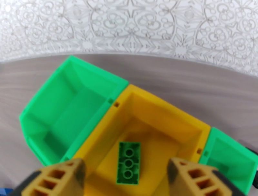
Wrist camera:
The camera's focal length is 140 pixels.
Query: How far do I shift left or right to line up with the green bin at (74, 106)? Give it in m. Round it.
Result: 0.10 m left
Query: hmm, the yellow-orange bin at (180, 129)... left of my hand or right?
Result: Right
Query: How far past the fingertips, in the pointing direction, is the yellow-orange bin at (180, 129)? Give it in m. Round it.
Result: 0.07 m
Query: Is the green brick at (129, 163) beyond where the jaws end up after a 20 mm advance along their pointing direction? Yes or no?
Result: Yes
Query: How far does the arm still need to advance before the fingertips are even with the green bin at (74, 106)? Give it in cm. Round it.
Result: 16 cm
